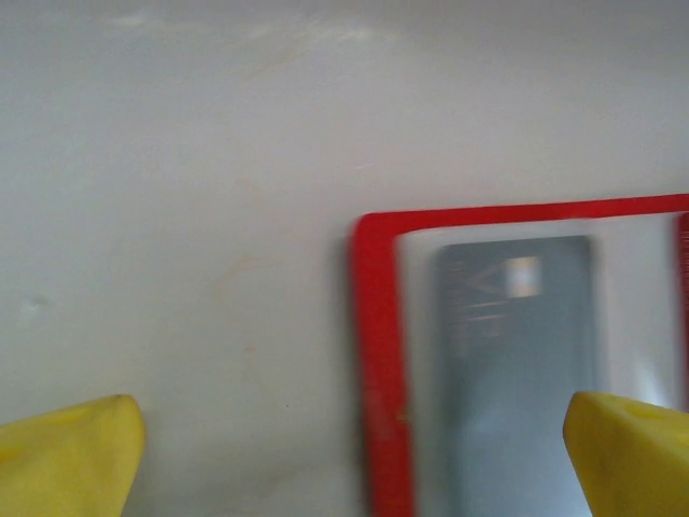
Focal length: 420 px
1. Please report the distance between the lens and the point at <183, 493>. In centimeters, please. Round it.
approx. 11 cm
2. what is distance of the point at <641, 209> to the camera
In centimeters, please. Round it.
approx. 15 cm
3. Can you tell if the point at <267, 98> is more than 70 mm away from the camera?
yes
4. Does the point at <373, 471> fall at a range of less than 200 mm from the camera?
yes
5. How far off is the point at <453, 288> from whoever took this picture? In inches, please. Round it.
approx. 5 in
